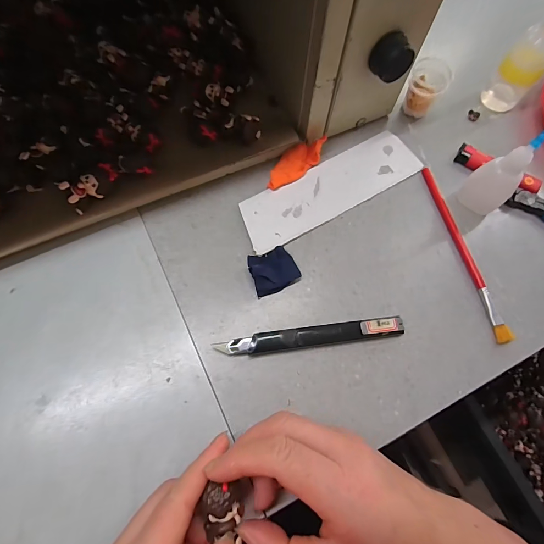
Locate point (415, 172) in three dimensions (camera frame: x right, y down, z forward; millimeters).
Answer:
(138, -95, 323)

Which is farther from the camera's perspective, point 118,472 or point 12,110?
point 12,110

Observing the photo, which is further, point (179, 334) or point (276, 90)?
point (276, 90)

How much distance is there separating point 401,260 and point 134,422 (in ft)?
0.812

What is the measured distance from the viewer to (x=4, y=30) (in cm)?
32.1

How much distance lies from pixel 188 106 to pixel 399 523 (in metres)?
0.344

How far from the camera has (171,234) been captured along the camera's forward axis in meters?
0.292

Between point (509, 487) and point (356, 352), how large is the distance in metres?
0.553

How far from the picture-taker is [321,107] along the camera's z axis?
294mm

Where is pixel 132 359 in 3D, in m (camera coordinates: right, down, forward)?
(-0.105, 0.066, 0.253)

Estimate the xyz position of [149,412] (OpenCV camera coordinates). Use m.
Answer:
(-0.088, 0.101, 0.241)

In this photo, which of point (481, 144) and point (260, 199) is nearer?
point (260, 199)

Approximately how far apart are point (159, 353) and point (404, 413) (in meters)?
0.189

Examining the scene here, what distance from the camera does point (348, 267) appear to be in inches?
11.33

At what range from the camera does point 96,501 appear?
22.0 cm

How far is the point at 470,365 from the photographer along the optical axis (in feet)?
0.867

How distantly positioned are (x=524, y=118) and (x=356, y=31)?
23.7 centimetres

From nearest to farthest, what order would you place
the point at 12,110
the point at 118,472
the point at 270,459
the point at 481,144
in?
the point at 270,459 < the point at 118,472 < the point at 12,110 < the point at 481,144

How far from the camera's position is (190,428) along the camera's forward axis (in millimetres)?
236

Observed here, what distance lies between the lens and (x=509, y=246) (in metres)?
0.301

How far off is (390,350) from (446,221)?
13.5 centimetres

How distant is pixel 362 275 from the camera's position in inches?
11.24

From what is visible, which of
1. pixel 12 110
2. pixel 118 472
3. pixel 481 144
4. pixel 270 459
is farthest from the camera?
pixel 481 144
